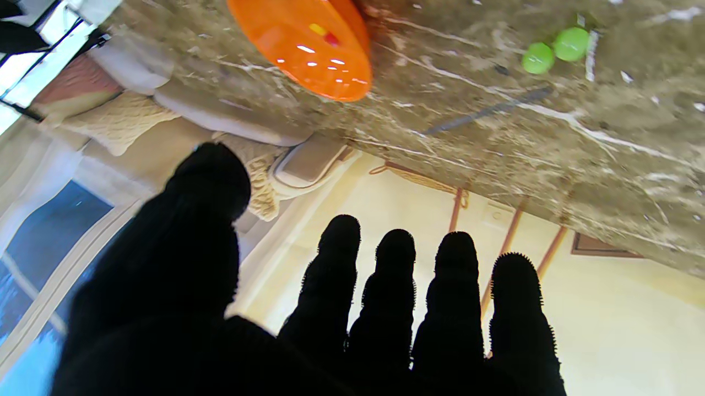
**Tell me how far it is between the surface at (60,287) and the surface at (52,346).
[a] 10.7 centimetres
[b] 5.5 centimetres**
a

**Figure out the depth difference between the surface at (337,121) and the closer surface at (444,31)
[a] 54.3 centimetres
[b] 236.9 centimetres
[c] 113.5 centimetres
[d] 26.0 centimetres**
d

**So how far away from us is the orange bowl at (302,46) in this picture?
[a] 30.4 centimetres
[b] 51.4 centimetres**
a

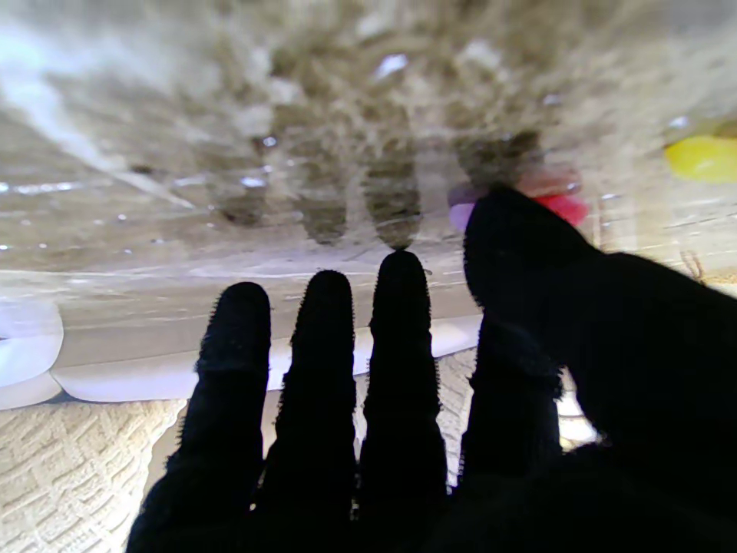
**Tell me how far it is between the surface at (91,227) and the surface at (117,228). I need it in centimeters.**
0.5 centimetres.

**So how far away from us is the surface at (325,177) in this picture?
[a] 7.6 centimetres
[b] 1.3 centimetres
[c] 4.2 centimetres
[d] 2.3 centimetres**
a

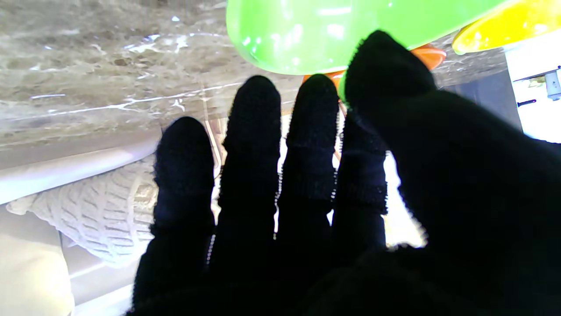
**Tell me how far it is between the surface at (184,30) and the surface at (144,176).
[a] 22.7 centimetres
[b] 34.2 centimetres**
b

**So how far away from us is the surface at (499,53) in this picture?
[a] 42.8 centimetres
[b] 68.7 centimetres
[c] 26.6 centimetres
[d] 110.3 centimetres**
a

